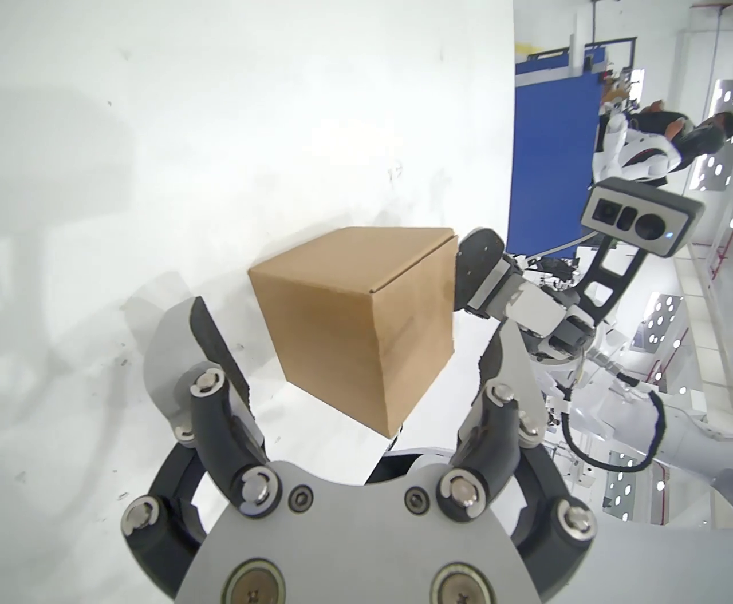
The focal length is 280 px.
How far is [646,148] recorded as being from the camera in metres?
1.583

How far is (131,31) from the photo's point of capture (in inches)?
3.41

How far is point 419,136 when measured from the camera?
24.9 centimetres

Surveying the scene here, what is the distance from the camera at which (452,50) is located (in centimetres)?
26.4

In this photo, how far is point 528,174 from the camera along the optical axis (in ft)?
3.109

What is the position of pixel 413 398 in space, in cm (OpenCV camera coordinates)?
(3.0, 4.7, 14.5)

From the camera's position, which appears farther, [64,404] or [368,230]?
[368,230]

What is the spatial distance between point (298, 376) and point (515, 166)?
1.140 metres

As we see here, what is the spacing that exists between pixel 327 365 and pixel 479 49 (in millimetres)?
417

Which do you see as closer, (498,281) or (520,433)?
(520,433)

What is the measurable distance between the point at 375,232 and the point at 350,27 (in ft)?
0.440

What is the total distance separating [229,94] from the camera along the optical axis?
0.391 ft

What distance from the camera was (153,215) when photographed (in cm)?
10.6

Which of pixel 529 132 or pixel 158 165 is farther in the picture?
pixel 529 132

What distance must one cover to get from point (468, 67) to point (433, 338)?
33.7cm

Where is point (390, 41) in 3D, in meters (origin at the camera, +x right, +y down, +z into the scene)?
(0.025, -0.201, 0.194)

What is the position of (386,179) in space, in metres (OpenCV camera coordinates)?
(0.024, -0.107, 0.224)

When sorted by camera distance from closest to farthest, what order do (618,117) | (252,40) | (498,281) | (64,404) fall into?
(64,404) → (252,40) → (498,281) → (618,117)

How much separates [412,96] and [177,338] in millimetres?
261

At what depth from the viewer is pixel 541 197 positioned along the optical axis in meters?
0.969

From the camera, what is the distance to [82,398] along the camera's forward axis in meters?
0.098

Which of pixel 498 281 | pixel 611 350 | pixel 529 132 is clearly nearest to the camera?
pixel 498 281

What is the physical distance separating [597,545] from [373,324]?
476 millimetres
